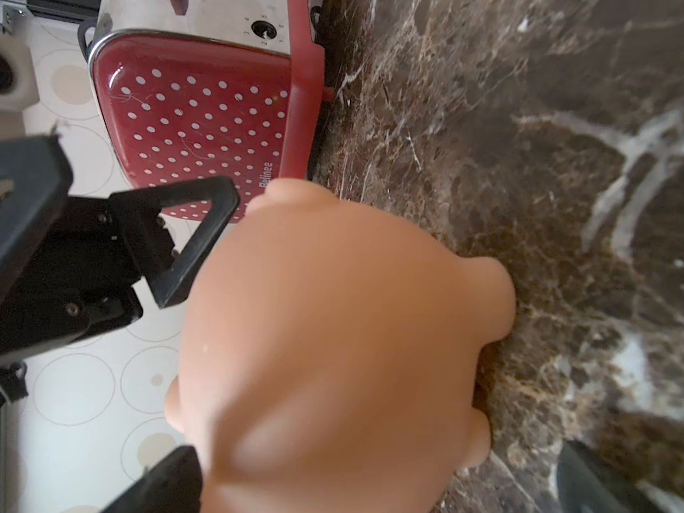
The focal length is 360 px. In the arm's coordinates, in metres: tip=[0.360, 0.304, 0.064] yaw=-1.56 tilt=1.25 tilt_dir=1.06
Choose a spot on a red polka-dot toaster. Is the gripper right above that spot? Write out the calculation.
Red polka-dot toaster: at (204, 58)
Spot straight below the gripper: (381, 462)
Gap right in the image ≈ -0.217 m
Gap up in the image ≈ 0.195 m
Image right, in the arm's axes = (cos(yaw), sin(yaw)) = (cos(-1.56), sin(-1.56)) = (0.011, -1.000)
Image up, in the arm's axes = (-sin(yaw), cos(yaw)) = (1.000, 0.011)
Move = gap right · image right + gap up · image up = -0.217 · (0.011, -1.000) + 0.195 · (1.000, 0.011) = (0.193, 0.219) m
Goal = tip + move = (0.360, 0.304) + (0.193, 0.219) = (0.553, 0.523) m
Distance to move = √(0.193² + 0.219²) = 0.292 m
Lined up (within 0.02 m)? 0.292 ≥ 0.02, so no
